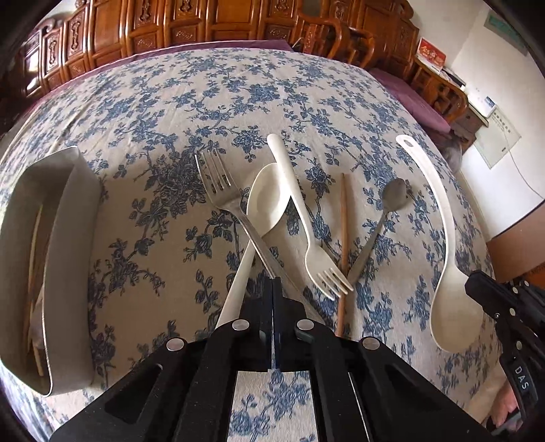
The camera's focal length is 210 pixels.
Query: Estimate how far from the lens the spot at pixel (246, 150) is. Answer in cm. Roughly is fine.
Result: roughly 20 centimetres
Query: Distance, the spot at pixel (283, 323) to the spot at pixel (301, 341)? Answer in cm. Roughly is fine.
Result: roughly 1 centimetre
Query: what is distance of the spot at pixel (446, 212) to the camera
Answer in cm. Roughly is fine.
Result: roughly 10 centimetres
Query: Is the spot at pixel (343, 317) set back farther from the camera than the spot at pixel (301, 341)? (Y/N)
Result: Y
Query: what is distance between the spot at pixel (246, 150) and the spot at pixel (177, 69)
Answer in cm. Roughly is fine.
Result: roughly 29 centimetres
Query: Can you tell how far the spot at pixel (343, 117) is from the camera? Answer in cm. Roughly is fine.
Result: roughly 27 centimetres
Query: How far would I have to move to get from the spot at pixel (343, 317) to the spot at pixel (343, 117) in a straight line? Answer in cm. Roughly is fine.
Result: roughly 28 centimetres
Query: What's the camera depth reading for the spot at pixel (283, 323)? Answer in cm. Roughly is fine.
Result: roughly 8 centimetres
